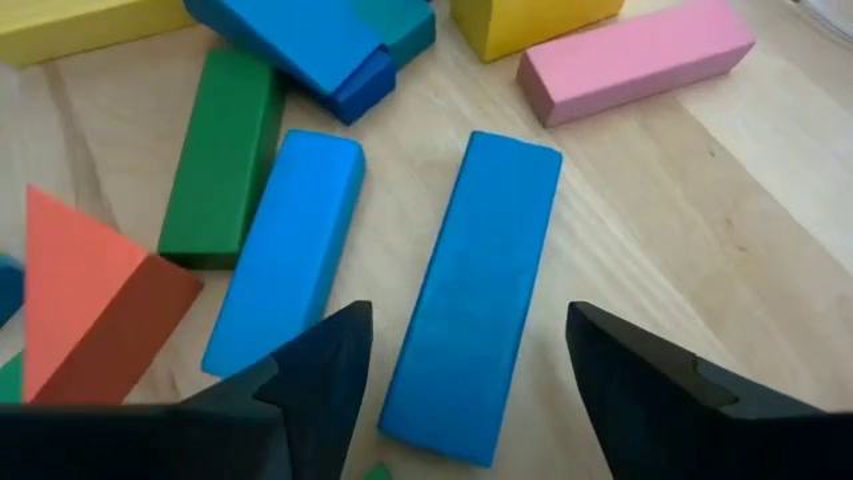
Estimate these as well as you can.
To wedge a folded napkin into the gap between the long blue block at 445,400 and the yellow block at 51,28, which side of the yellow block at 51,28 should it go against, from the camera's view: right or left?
right

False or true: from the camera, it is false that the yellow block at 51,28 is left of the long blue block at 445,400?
false

